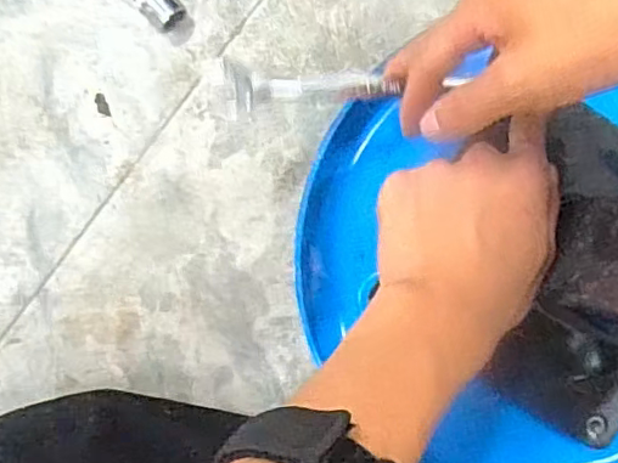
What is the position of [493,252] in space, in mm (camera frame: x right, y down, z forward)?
(81, 9, 301)

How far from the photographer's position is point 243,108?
1.356ft

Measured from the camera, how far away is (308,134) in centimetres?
41.4

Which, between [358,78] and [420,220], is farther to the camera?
[358,78]

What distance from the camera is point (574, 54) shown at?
9.95 inches

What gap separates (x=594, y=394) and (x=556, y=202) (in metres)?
0.124

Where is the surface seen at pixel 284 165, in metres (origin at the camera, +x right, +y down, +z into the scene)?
(-0.015, -0.039, 0.414)

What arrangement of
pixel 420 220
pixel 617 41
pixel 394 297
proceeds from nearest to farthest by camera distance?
1. pixel 617 41
2. pixel 394 297
3. pixel 420 220

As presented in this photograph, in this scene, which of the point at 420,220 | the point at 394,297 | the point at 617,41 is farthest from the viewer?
the point at 420,220

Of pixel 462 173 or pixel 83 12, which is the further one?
pixel 83 12

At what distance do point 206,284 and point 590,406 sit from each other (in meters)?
0.233

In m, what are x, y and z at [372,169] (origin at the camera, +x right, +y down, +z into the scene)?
(0.037, -0.036, 0.404)

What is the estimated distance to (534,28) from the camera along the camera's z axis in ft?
0.858

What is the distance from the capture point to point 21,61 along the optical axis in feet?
1.359

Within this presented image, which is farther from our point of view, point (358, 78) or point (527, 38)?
point (358, 78)

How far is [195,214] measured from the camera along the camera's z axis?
16.27 inches

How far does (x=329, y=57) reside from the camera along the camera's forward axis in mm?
415

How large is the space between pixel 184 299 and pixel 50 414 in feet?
0.323

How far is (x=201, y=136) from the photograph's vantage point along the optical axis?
1.360 feet

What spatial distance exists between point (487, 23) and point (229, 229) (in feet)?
0.645

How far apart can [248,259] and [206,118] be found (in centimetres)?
8.8

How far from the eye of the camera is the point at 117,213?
0.414 metres

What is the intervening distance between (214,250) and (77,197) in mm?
88
